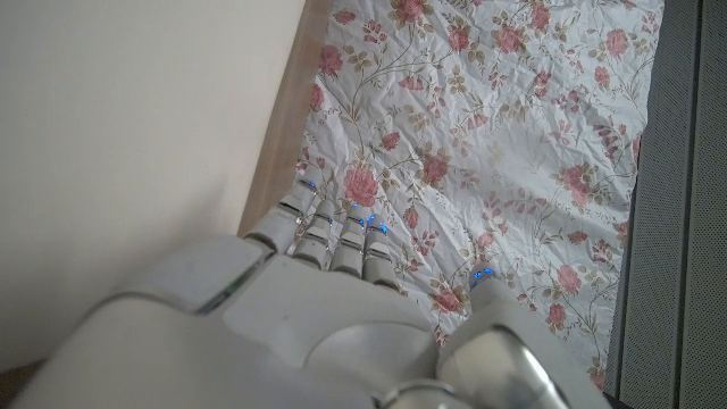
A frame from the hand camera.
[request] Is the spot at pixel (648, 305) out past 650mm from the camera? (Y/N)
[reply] Y
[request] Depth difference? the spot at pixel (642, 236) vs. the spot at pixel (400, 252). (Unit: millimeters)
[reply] 486mm
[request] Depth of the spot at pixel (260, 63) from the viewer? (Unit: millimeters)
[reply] 225mm
